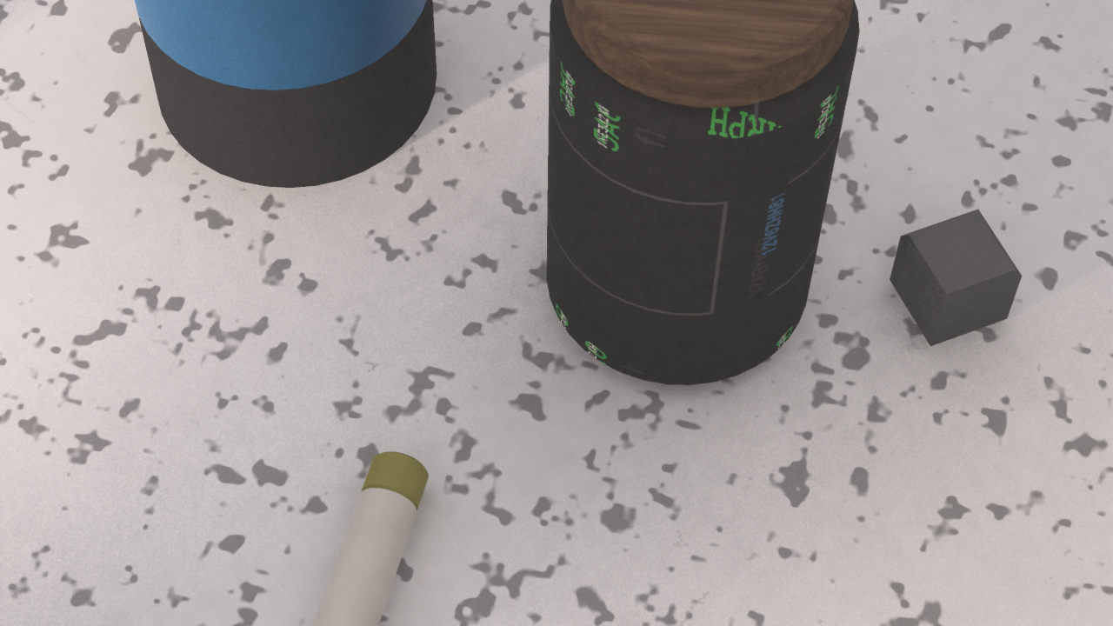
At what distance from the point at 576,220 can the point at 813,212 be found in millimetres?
54

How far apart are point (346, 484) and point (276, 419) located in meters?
0.025

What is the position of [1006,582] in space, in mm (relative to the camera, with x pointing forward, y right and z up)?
(487, 105, -63)

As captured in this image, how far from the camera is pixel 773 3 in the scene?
0.423 metres

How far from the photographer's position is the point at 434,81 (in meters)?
0.563

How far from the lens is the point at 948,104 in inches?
22.28

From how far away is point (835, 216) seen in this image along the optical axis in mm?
545

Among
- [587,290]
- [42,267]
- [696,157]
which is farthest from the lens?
[42,267]

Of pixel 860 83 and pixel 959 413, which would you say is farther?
pixel 860 83

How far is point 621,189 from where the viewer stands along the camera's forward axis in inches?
17.75

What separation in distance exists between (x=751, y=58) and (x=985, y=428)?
140 millimetres

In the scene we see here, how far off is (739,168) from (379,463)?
0.115 meters

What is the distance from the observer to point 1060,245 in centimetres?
54.0

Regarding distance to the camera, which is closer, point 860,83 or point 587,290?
point 587,290

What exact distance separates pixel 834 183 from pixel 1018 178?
4.9 cm

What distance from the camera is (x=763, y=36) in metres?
0.418

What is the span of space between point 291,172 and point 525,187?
6.1 centimetres

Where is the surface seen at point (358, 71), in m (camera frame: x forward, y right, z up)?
(0.519, -0.049, 0.060)

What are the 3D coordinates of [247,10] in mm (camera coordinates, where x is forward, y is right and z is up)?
(491, -73, 71)

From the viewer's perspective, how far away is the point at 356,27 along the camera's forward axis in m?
0.505

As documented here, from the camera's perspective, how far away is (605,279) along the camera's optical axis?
0.482 meters

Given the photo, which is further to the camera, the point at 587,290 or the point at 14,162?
the point at 14,162

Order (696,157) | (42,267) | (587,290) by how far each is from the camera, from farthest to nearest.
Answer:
(42,267) > (587,290) > (696,157)
